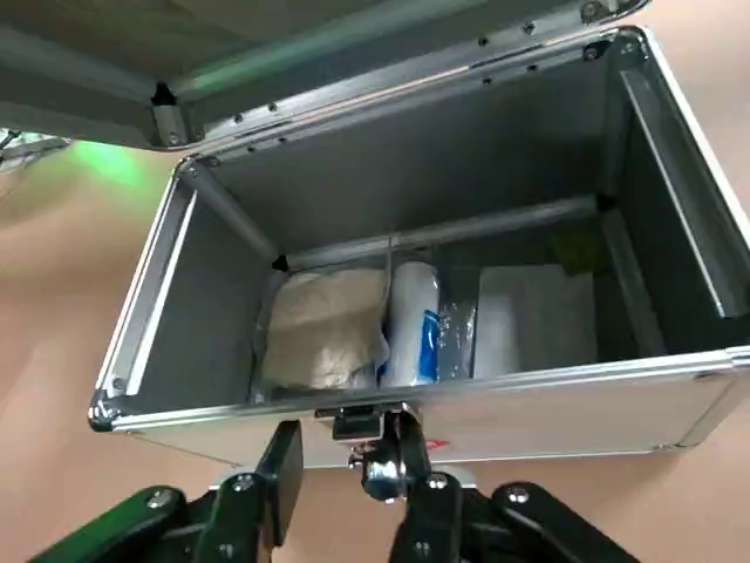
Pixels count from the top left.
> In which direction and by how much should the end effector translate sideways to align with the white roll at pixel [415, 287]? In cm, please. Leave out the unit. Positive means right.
+3
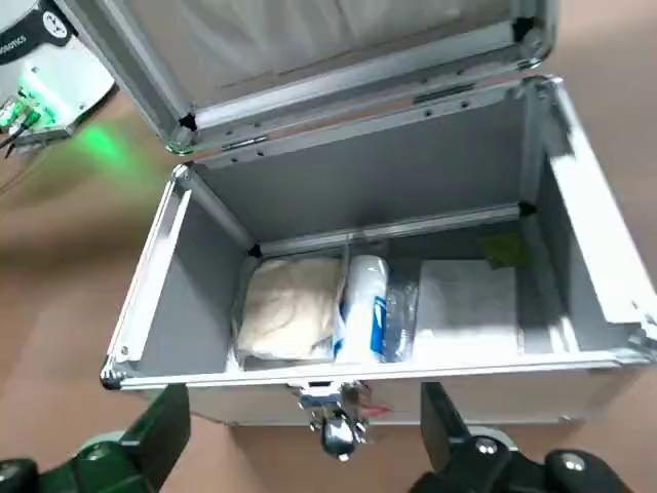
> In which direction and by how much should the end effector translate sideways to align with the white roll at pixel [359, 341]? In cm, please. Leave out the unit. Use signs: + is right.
+3
